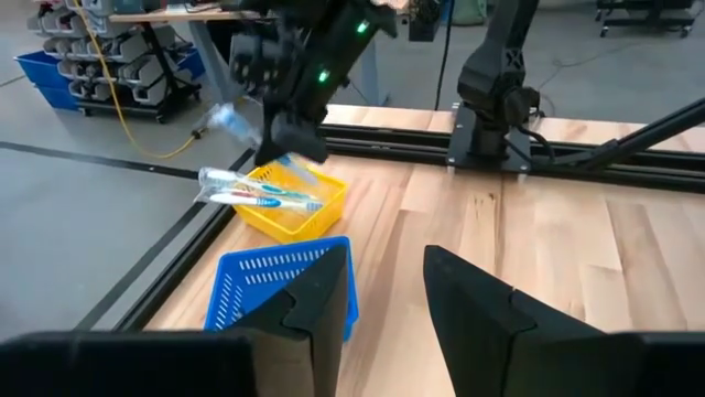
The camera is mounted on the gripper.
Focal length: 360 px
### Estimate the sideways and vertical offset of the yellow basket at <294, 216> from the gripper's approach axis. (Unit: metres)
It's 0.096 m to the left and 0.133 m down in the gripper's frame.

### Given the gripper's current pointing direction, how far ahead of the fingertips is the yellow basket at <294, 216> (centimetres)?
The yellow basket at <294, 216> is 36.2 cm ahead.

